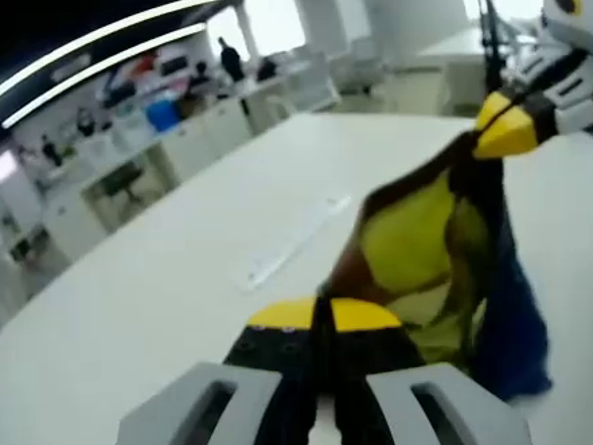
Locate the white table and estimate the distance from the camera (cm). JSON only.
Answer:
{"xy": [149, 305], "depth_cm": 50.2}

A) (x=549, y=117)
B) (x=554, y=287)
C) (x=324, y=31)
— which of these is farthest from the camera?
(x=324, y=31)

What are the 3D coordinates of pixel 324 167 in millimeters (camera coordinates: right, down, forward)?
(73, -144, 735)

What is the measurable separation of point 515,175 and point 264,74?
281.2 cm

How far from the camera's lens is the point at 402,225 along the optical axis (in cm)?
15.4

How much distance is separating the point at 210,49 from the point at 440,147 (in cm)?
662.4

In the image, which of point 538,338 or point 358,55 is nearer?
point 538,338

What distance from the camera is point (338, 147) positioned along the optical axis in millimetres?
812

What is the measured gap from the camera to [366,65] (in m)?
2.964

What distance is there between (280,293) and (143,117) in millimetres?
2161

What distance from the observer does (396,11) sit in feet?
11.775

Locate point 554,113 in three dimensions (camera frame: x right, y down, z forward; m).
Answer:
(0.162, -0.061, 0.115)

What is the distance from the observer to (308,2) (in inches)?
137.63

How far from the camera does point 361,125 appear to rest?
2.932 ft

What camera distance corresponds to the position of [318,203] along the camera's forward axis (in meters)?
0.613

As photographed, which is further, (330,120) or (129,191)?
(129,191)

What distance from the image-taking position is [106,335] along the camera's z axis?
45.8 centimetres

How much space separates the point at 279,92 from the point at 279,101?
11.4 cm
